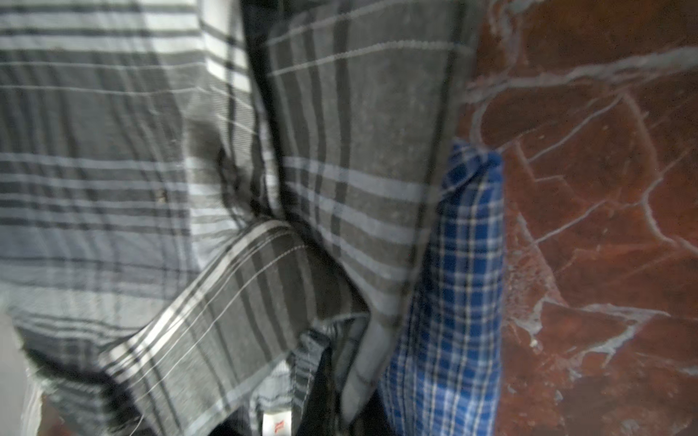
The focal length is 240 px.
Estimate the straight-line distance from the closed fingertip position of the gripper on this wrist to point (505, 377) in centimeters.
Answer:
9.7

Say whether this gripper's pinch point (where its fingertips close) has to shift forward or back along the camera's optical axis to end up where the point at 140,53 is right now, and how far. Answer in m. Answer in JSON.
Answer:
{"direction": "back", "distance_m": 0.019}

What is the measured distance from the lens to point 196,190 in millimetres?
84

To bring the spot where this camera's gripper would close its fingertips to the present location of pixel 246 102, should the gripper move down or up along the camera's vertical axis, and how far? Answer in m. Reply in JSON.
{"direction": "up", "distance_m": 0.084}

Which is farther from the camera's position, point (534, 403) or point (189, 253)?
point (534, 403)

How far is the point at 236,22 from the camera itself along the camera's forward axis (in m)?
0.07

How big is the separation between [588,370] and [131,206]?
8.37 inches

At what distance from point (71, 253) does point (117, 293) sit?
0.02 m

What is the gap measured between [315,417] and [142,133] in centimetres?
9.9

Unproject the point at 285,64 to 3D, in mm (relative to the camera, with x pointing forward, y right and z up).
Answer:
(70, -16, 41)

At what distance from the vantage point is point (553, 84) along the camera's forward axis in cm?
8.8

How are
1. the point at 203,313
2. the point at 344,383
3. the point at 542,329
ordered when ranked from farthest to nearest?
1. the point at 542,329
2. the point at 203,313
3. the point at 344,383

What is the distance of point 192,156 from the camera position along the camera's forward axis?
8.0cm

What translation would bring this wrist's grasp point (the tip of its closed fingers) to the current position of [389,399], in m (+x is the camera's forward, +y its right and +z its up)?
(0.007, 0.019, -0.019)

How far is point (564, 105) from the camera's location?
0.293ft

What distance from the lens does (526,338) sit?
0.12 m

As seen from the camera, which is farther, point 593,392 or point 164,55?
point 593,392

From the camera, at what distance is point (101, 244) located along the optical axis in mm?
98

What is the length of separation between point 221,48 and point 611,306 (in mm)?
176

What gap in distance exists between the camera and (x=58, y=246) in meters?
0.10

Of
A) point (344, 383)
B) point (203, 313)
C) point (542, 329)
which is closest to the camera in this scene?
point (344, 383)

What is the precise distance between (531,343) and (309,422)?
0.12 m

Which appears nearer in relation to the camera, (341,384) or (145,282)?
(341,384)

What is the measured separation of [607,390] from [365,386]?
0.14 meters

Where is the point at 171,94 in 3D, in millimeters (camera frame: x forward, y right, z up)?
(80, -56, 38)

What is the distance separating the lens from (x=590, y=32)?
0.08 meters

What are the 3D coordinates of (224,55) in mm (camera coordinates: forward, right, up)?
(70, -34, 43)
